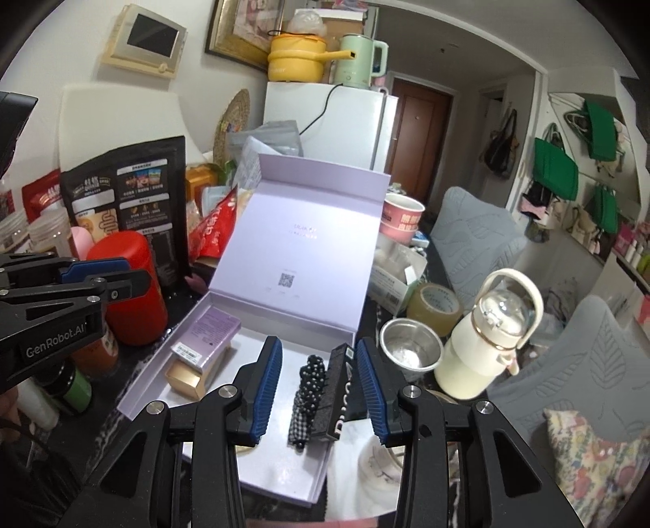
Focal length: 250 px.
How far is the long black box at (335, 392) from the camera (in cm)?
25.0
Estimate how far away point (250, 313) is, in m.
0.346
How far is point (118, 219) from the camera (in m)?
0.285
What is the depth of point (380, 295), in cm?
45.4
